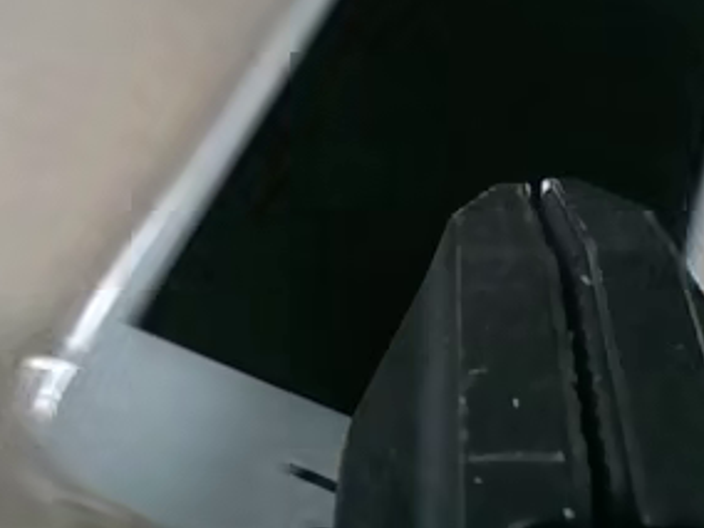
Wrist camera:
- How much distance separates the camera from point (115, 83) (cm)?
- 12.1 centimeters
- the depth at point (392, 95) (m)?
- 0.118 meters
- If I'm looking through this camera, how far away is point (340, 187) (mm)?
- 111 millimeters
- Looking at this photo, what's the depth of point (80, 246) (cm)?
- 10.8 centimeters
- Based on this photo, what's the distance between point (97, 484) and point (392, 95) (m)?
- 0.055 meters
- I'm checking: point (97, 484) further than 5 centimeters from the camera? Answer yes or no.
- Yes
